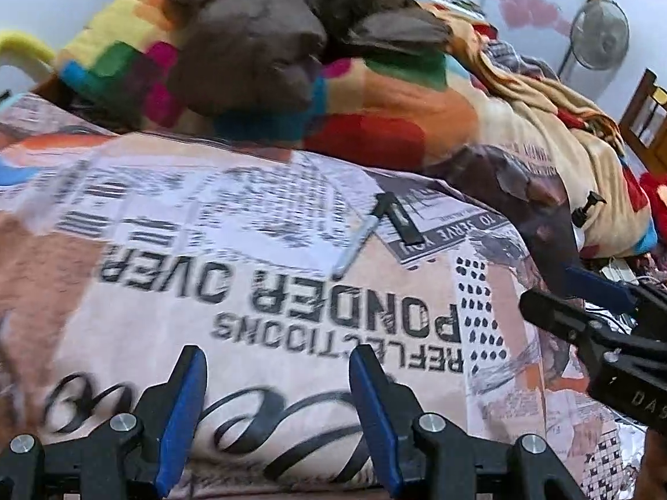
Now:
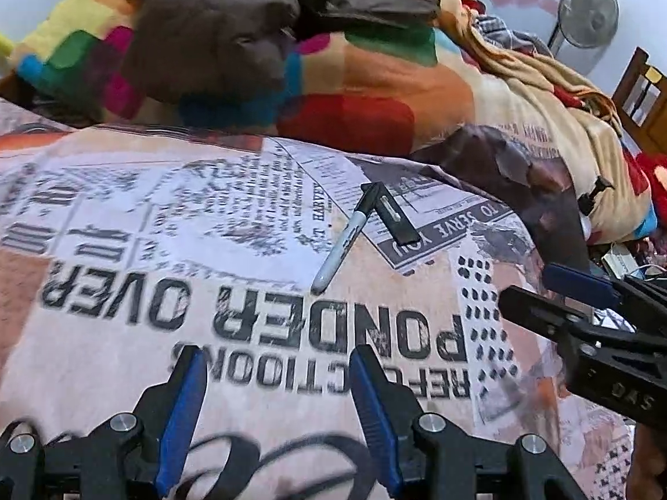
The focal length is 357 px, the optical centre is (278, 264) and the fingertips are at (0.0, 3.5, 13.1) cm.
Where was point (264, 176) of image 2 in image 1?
[293, 183]
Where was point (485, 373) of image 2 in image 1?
[477, 354]
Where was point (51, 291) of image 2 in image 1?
[108, 268]
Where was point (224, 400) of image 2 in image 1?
[258, 360]
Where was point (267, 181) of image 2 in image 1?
[295, 187]
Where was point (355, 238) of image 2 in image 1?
[368, 238]
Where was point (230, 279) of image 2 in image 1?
[265, 265]
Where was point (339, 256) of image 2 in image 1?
[355, 251]
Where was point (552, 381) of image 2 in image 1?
[538, 368]
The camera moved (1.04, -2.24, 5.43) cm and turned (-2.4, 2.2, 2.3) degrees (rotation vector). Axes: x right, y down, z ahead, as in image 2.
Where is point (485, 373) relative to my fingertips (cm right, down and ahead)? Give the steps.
Same point in image 1: (477, 354)
Lens distortion: too large to triangulate
Estimated depth ≈ 23.3 cm
Right of the camera ≈ 16.0 cm
Down from the camera ≈ 8.4 cm
Offset = (right, down, depth) - fingertips = (16.0, 8.4, 23.3) - (0.0, 3.5, 13.1) = (16.0, 4.9, 10.2) cm
If I closed now, would that point be between the fingertips? no
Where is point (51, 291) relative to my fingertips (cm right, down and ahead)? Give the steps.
Same point in image 1: (108, 268)
Lens distortion: too large to triangulate
Estimated depth ≈ 23.4 cm
Right of the camera ≈ -17.5 cm
Down from the camera ≈ 2.0 cm
Offset = (right, down, depth) - fingertips = (-17.5, 2.0, 23.4) - (0.0, 3.5, 13.1) = (-17.5, -1.5, 10.3) cm
If I closed now, would that point be between the fingertips? no
